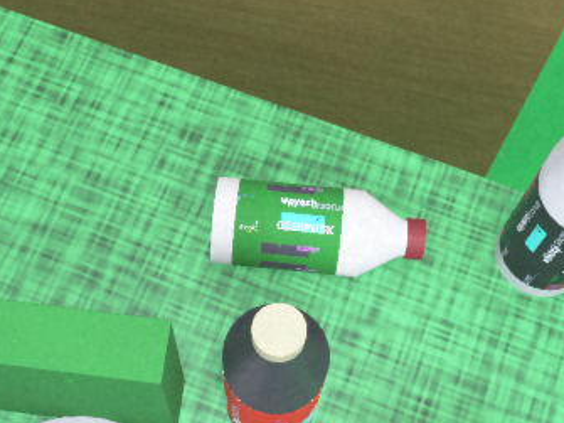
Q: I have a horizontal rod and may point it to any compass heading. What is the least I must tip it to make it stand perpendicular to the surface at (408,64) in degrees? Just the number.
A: 0
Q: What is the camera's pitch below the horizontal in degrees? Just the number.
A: 67
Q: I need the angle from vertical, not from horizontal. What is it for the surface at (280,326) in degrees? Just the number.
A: 90
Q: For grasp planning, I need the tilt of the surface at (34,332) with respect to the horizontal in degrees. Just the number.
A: 0
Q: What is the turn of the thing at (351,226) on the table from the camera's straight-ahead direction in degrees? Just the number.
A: 90
